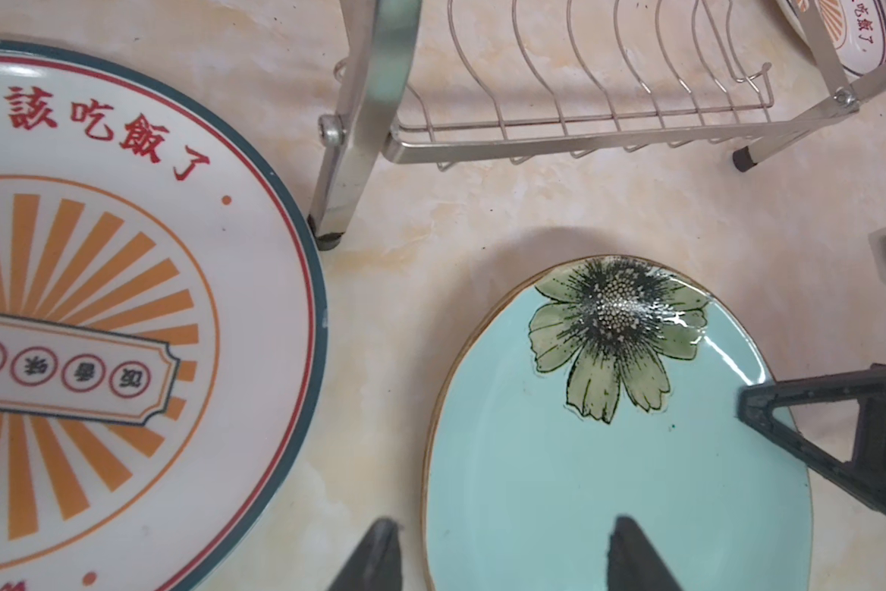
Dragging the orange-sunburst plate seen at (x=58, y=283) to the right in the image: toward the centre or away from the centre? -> Toward the centre.
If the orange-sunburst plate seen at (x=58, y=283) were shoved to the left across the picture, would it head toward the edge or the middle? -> The edge.
